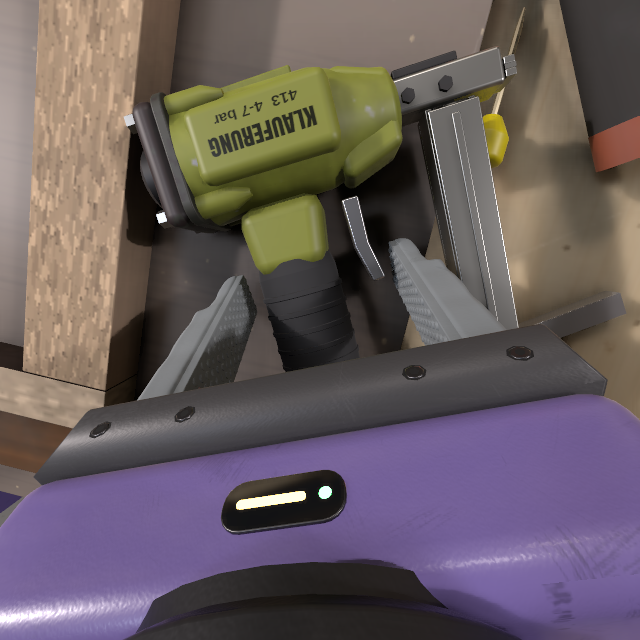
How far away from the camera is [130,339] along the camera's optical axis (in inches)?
7.94

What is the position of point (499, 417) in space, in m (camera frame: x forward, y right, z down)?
(0.054, 0.029, 0.016)

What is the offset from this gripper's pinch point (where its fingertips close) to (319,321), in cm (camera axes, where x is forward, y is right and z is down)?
(-2.7, 0.0, 2.4)

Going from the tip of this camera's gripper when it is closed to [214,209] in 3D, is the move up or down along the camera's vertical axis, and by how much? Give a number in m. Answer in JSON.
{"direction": "up", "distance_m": 0.026}

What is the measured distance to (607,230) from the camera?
199mm

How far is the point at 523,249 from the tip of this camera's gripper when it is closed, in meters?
0.13

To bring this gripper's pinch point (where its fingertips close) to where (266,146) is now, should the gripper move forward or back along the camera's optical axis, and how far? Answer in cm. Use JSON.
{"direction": "back", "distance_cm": 5.0}

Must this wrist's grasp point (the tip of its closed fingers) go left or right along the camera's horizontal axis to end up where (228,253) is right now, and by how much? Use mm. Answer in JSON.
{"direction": "left", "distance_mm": 54}

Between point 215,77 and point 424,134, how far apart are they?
11.9cm

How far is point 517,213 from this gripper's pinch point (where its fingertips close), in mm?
127

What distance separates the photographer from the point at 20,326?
8.61 inches

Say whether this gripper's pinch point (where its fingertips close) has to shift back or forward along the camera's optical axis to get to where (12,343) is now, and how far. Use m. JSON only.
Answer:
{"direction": "forward", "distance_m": 0.037}

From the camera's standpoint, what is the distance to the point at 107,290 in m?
0.18

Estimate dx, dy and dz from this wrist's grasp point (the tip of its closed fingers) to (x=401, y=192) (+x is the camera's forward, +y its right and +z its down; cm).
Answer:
(0.2, 4.6, -4.8)

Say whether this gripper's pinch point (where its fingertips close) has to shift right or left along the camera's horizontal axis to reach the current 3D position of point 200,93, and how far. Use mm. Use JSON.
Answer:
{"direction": "left", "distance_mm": 49}

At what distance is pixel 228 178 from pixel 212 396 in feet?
0.33

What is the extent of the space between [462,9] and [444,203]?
10.6 centimetres

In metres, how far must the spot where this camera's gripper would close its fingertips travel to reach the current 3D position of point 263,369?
0.07

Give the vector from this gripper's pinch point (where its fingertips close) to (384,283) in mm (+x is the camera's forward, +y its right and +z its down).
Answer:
(12, 38, 2)

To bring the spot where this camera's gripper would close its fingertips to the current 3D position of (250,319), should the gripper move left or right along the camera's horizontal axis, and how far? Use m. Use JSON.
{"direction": "left", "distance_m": 0.037}
